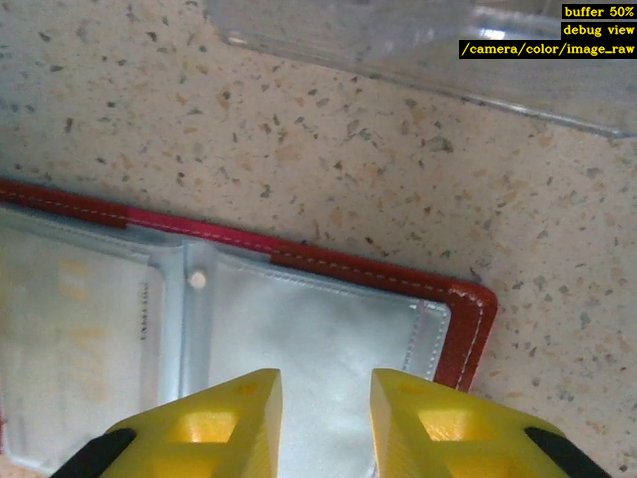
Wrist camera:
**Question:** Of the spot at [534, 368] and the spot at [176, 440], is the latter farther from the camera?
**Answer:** no

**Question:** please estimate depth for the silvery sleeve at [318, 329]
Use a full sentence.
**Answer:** The silvery sleeve at [318, 329] sits 10 centimeters from the camera.

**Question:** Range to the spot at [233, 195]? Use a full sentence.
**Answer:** The distance between the lens and the spot at [233, 195] is 10 centimeters.

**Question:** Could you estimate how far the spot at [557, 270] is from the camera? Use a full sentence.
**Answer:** The camera's distance to the spot at [557, 270] comes out to 9 centimeters.

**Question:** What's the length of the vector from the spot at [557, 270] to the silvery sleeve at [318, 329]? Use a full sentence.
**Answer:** The distance of the spot at [557, 270] from the silvery sleeve at [318, 329] is about 6 centimeters.

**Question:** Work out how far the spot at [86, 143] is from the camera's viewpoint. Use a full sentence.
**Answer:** The range from the camera to the spot at [86, 143] is 11 centimeters.

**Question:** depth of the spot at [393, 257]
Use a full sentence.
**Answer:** From the viewpoint of this photo, the spot at [393, 257] is 10 centimeters away.

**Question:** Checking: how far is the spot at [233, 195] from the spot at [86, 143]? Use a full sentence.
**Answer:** The spot at [233, 195] and the spot at [86, 143] are 5 centimeters apart.

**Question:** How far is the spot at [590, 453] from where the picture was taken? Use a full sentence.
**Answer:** The range from the camera to the spot at [590, 453] is 11 centimeters.

